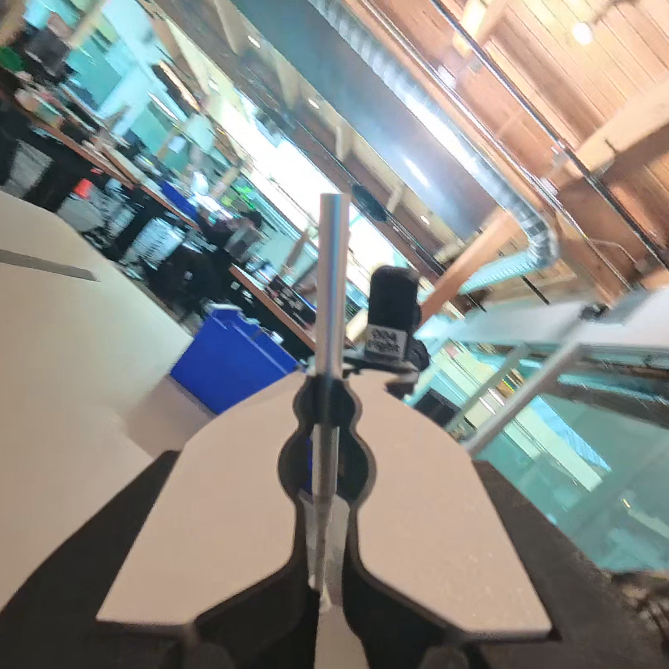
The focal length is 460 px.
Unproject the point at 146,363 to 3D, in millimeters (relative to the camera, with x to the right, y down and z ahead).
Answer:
(-227, 39, 550)

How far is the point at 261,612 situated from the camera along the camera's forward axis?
62 mm

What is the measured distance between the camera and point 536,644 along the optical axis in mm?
56

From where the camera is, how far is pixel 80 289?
589 millimetres

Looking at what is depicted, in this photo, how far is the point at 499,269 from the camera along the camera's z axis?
199.34 inches

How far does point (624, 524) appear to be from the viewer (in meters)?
3.056

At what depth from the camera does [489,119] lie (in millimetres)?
4320

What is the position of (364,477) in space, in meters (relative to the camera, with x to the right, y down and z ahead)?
(0.006, 0.029, 0.089)

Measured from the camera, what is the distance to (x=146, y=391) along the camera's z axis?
0.473 m

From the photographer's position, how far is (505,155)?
397.0cm

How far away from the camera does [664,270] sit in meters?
3.977

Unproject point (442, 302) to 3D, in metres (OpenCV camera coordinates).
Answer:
(1.007, -0.253, 4.386)
